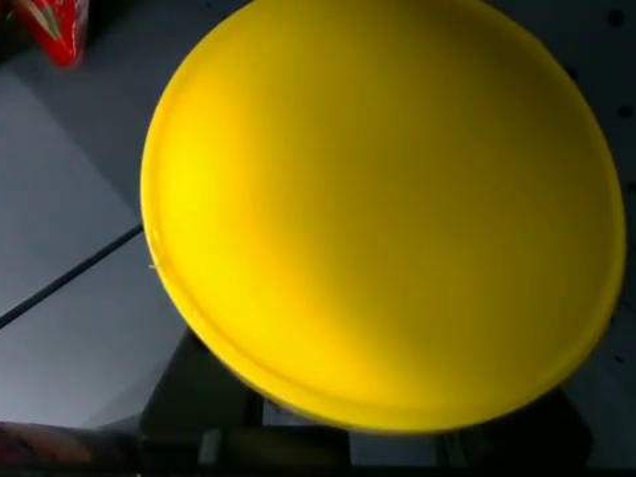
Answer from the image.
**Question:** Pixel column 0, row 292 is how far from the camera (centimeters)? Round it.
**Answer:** ~25 cm.

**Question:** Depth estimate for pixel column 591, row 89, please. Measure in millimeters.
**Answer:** ~185 mm.

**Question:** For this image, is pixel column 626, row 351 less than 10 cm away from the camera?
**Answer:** No.

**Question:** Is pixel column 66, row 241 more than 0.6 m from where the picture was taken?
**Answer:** No.

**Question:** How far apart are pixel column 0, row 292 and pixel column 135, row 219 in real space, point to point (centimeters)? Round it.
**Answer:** ~9 cm.

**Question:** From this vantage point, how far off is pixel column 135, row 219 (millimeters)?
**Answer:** ~285 mm.

